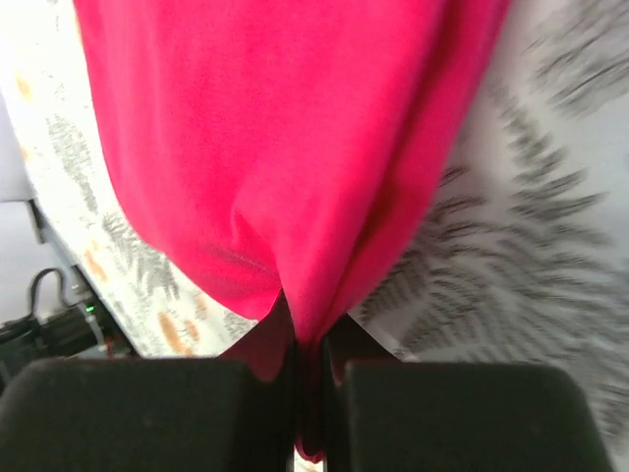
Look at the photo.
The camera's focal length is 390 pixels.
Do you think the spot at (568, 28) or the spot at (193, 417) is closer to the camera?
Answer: The nearer one is the spot at (193, 417).
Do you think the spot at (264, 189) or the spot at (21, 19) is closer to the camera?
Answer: The nearer one is the spot at (264, 189).
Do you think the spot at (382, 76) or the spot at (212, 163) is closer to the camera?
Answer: The nearer one is the spot at (382, 76).
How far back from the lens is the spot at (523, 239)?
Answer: It's 0.098 m away.
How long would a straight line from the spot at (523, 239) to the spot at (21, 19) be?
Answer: 0.459 m
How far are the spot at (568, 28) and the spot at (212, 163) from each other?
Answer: Roughly 0.114 m.
